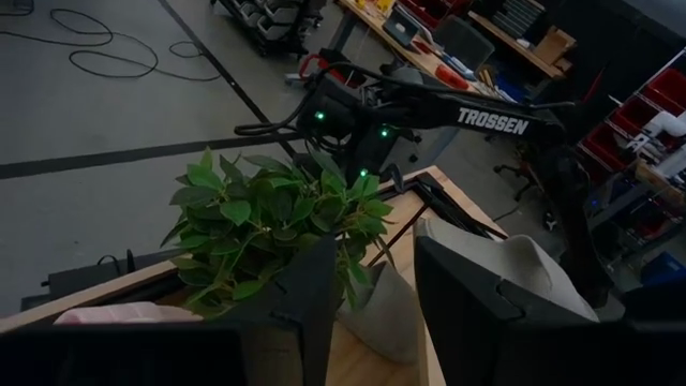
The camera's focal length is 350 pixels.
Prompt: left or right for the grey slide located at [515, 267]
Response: Right

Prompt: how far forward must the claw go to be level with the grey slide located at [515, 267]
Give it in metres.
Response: Approx. 0.265m

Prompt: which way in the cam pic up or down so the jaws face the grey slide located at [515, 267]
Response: Down

